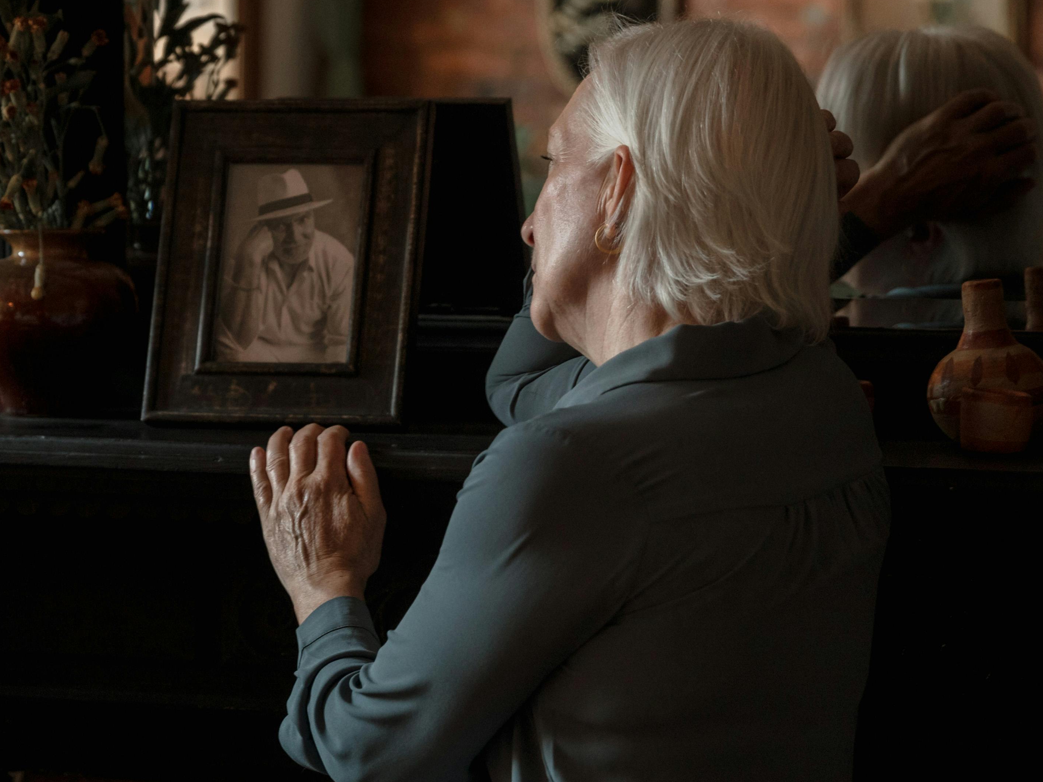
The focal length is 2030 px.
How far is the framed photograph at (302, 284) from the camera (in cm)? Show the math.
Endpoints: (286, 100), (286, 424)
True span ≈ 32.4 cm
Span in pixels = 424 - 100 = 324 px
Depth = focal length × true span / span in pixels = 2030 × 32.4 / 324 = 203.0 cm
